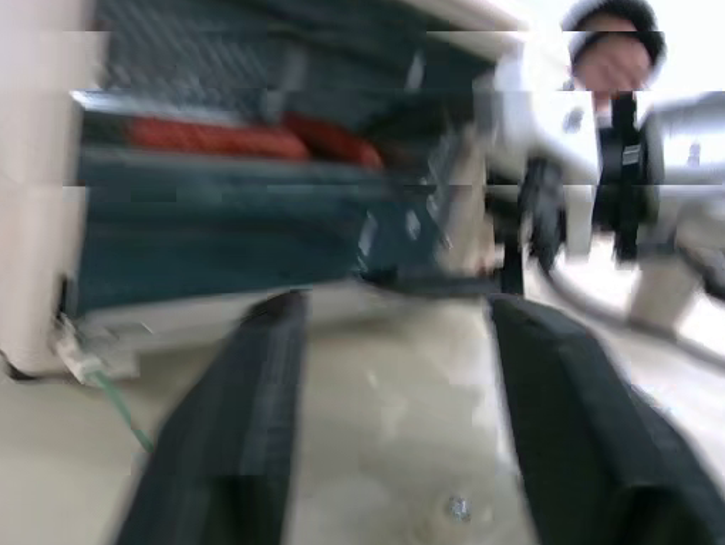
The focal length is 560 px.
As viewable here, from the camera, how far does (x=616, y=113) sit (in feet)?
0.868

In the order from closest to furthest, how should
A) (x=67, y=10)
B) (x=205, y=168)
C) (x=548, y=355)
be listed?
(x=548, y=355) → (x=67, y=10) → (x=205, y=168)

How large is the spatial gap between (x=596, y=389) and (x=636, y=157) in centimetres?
22.2

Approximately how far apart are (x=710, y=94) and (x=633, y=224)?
65 millimetres

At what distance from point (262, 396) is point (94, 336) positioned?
174 millimetres

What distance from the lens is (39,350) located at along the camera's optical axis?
215mm

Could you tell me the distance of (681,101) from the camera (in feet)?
0.825

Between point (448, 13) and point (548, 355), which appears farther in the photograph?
point (448, 13)

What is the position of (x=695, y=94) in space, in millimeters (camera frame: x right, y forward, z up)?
(151, 251, 81)

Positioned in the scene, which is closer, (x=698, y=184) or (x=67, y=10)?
(x=67, y=10)

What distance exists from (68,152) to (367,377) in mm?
191

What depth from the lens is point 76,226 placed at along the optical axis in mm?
201

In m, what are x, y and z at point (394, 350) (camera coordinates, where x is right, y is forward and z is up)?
(0.020, 0.350, -0.049)

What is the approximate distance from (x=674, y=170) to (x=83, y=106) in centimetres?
24.1

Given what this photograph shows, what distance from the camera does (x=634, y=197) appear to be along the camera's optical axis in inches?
10.21

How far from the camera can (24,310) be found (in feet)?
0.675

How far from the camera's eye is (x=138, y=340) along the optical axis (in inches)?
8.82

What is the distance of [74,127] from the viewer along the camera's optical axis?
0.183 m

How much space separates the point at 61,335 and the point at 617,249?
25.0 centimetres

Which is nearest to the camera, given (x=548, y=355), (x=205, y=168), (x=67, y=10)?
(x=548, y=355)

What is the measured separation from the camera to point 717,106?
0.800 feet

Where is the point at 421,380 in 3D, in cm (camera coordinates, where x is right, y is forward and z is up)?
(3.4, 32.4, -6.3)

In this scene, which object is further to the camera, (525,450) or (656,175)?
(656,175)
